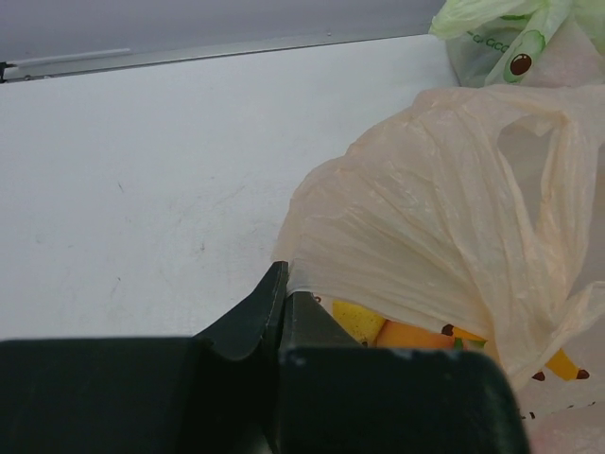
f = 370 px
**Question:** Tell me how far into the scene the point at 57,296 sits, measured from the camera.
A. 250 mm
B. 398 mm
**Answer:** B

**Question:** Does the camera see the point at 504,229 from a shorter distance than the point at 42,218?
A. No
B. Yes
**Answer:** B

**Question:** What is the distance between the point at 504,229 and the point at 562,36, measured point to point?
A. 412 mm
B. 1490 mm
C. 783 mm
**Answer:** A

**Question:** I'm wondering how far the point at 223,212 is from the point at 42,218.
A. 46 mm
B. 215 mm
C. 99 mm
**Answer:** B

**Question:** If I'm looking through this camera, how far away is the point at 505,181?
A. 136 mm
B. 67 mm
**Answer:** A

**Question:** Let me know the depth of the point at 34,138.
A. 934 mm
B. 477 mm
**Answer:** B

